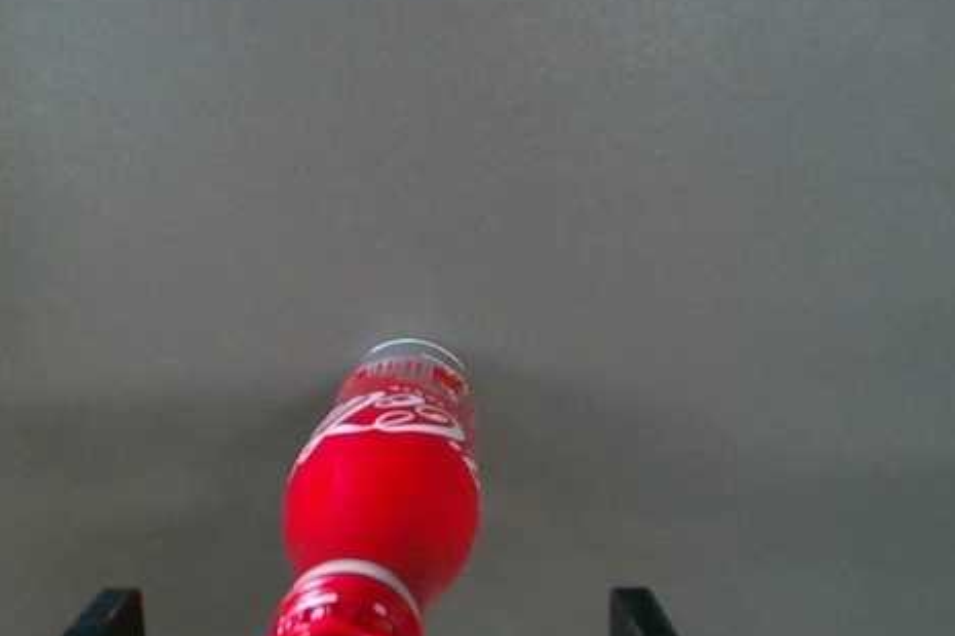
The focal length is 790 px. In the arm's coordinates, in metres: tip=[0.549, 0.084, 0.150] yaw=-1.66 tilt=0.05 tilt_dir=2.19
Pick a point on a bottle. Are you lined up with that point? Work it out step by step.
Bottle: at (378, 495)
Going straight down, the gripper lands at: (368, 603)
Error right in the image ≈ 0.001 m
Error up in the image ≈ 0.017 m
Image right, in the arm's axes = (cos(yaw), sin(yaw)) = (cos(-1.66), sin(-1.66)) = (-0.089, -0.996)
Image up, in the arm's axes = (-sin(yaw), cos(yaw)) = (0.996, -0.089)
Move = error right × image right + error up × image up = 0.001 × (-0.089, -0.996) + 0.017 × (0.996, -0.089) = (0.017, -0.003) m
Target = tip + move = (0.549, 0.084) + (0.017, -0.003) = (0.566, 0.081) m
Distance to move = √(0.017² + (-0.003)²) = 0.017 m
Lined up (within 0.02 m)? 0.017 < 0.02, so yes
